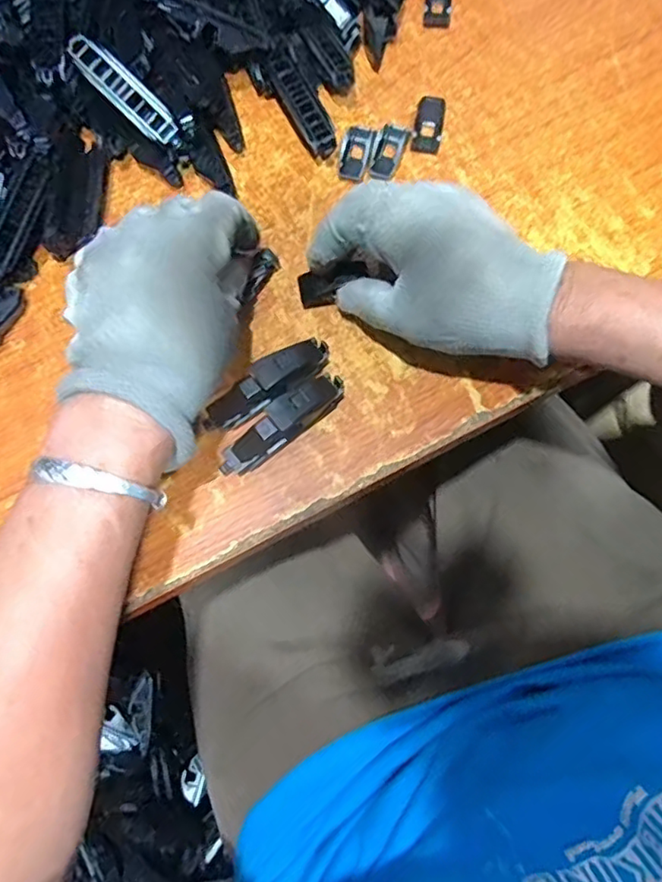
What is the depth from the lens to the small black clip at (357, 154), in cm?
39.4
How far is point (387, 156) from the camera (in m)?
0.392
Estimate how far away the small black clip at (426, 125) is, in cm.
40.3
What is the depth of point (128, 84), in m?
0.359
